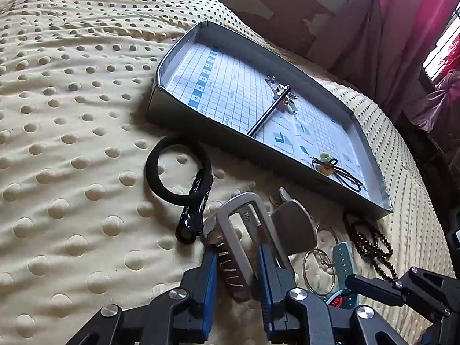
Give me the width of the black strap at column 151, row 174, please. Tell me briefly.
45mm or so.

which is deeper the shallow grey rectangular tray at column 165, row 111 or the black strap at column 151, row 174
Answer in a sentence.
The shallow grey rectangular tray is deeper.

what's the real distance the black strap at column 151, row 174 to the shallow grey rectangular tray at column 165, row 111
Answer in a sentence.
My estimate is 61mm.

